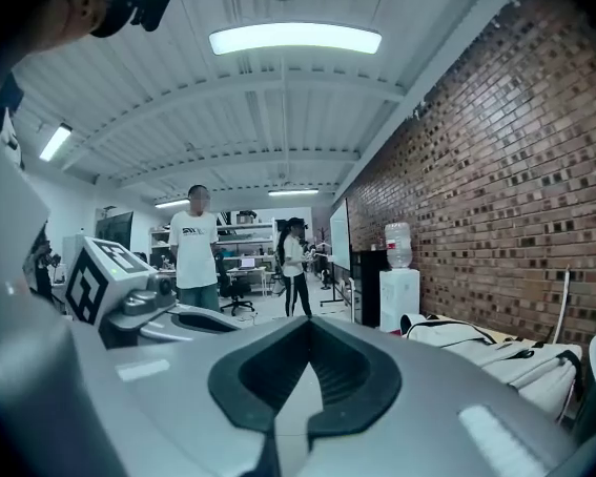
Query: Of the two, the spot at pixel (395, 166) and the spot at pixel (299, 311), which is closest to the camera?
(a) the spot at pixel (395, 166)
(b) the spot at pixel (299, 311)
Result: (a)
Query: Of the two, the spot at pixel (213, 117) and the spot at pixel (248, 174), which is closest to the camera?
(a) the spot at pixel (213, 117)
(b) the spot at pixel (248, 174)
Result: (a)
Query: Of the two, the spot at pixel (371, 246) and the spot at pixel (442, 276), which is closest to the camera?
(a) the spot at pixel (371, 246)
(b) the spot at pixel (442, 276)
Result: (b)
Query: What's the camera depth reading for the spot at pixel (348, 136)?
(a) 16 feet
(b) 7 feet
(c) 3 feet
(d) 2 feet
Result: (b)
Query: Quick check: how far is the spot at pixel (442, 276) from the spot at pixel (371, 246)?
(a) 8 feet
(b) 4 feet
(c) 33 feet
(d) 16 feet
Result: (b)
